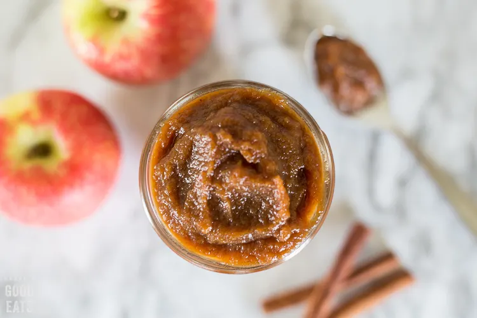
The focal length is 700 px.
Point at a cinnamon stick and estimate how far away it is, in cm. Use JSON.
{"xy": [350, 282], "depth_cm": 36.8}
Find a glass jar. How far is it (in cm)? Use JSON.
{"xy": [151, 198], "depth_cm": 28.6}
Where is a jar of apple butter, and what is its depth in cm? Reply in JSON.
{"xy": [236, 176], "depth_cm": 26.1}
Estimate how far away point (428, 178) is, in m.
0.376
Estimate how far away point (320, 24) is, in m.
0.371
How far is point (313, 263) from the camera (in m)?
0.375
